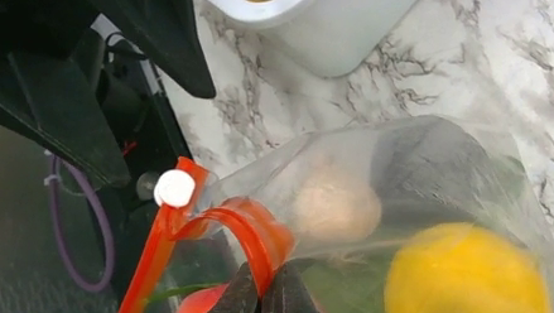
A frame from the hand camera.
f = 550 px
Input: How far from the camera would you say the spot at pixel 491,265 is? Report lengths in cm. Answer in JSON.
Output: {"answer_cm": 22.9}
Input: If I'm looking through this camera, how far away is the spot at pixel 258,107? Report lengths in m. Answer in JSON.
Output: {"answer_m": 0.520}
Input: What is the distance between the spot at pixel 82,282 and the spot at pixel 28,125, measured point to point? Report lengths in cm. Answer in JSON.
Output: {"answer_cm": 33.5}
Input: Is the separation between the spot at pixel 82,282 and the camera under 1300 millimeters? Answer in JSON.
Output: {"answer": true}
